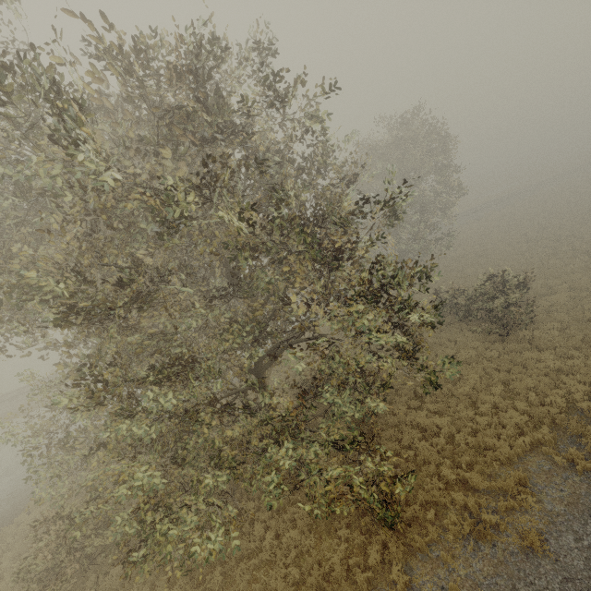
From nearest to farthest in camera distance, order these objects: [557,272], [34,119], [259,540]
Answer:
[34,119] → [259,540] → [557,272]

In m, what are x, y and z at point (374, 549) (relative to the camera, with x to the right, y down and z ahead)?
(2.45, 7.90, 9.17)

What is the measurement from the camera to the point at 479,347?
16375 mm

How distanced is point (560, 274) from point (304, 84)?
78.0 ft

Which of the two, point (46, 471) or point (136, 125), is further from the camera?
point (46, 471)

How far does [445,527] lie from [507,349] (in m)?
10.3

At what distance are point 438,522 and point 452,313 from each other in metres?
13.7

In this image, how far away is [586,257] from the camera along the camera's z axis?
22.2 metres

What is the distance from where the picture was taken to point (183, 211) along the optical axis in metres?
5.39

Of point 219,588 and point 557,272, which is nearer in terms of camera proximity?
point 219,588

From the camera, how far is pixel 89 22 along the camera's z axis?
4844mm

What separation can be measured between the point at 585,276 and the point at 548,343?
8.82m

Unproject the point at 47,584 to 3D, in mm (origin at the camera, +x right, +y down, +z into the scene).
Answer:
(-8574, 10011, 10219)

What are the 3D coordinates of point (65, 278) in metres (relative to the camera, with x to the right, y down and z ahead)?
(-3.90, -0.29, 5.00)

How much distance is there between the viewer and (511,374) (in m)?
14.2

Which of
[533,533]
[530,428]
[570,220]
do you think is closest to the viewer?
[533,533]

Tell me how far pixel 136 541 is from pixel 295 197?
14.6m

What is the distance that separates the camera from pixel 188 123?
602 centimetres

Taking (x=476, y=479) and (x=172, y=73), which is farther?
(x=476, y=479)

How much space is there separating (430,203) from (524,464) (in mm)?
20554
